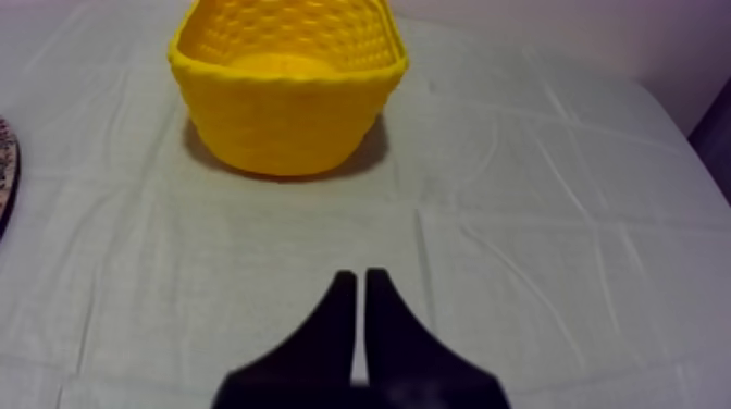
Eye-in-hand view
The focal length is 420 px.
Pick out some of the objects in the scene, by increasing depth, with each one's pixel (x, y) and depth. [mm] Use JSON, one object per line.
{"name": "yellow plastic basket", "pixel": [274, 87], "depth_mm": 250}
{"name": "white tablecloth", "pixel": [540, 213], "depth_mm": 361}

